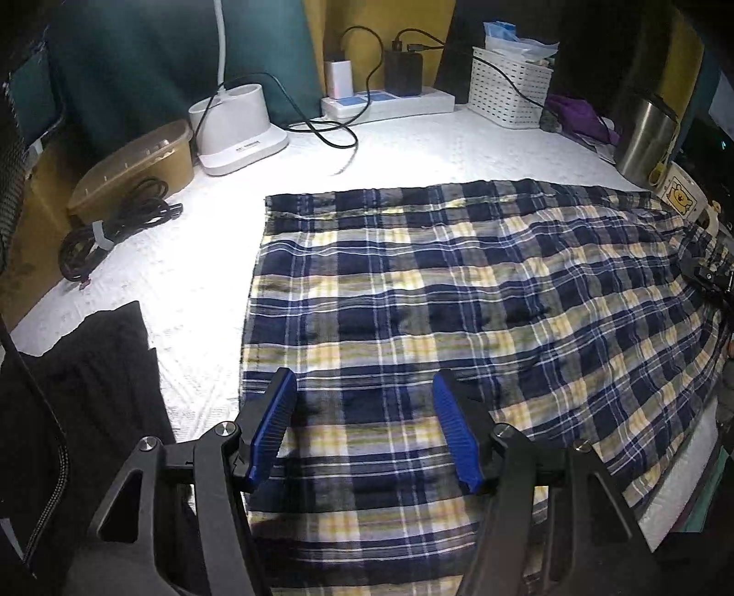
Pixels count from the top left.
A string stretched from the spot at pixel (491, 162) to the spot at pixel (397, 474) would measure 30.2 centimetres.
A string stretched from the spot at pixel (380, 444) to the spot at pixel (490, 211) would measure 17.4 centimetres.
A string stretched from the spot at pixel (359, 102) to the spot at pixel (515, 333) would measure 32.3 centimetres.
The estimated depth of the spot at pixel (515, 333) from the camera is 14.5 centimetres.
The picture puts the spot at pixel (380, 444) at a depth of 11.8 centimetres.
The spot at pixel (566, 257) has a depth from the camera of 16.6 centimetres.
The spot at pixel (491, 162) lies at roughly 26.0 centimetres from the camera.
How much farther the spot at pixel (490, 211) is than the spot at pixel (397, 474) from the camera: 8.0 centimetres.
